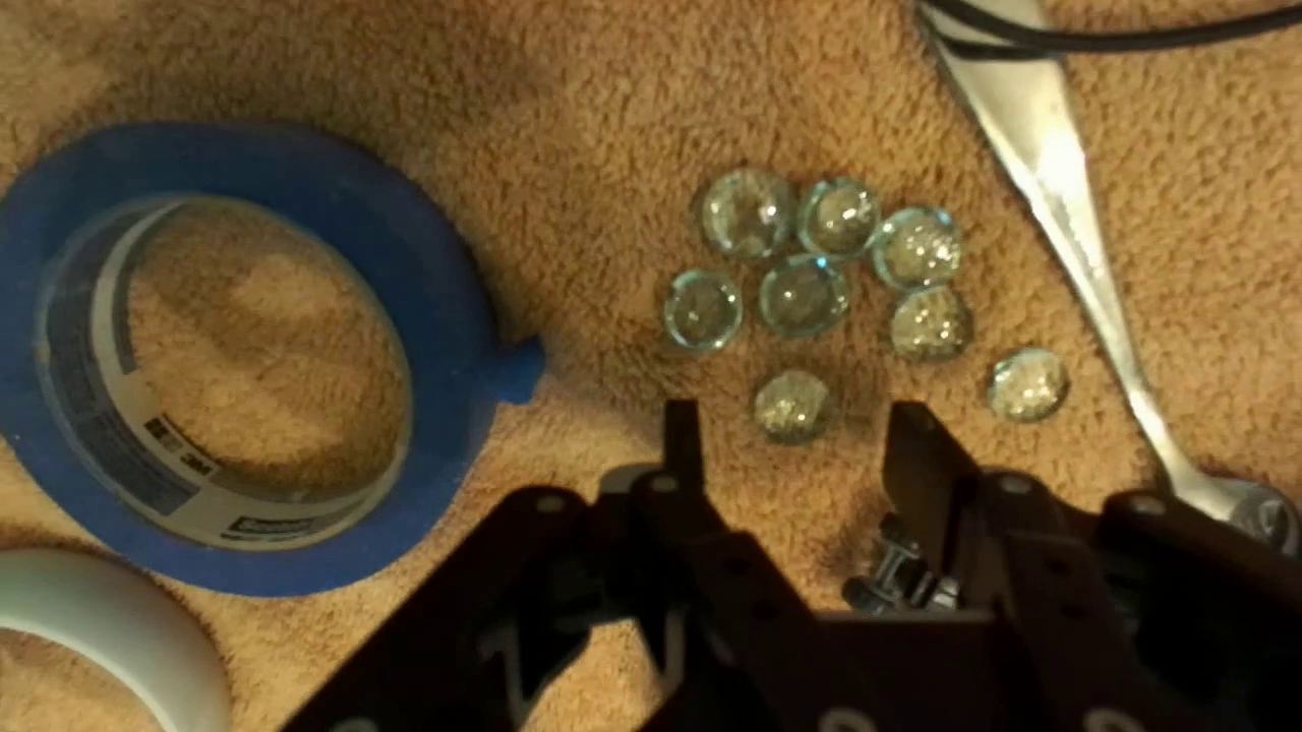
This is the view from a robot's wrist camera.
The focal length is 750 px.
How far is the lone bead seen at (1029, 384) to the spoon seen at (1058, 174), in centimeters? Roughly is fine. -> 5
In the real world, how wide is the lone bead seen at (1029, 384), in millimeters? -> 18
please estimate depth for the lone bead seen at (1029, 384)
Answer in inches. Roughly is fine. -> 7
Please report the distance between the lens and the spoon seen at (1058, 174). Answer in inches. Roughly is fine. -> 6
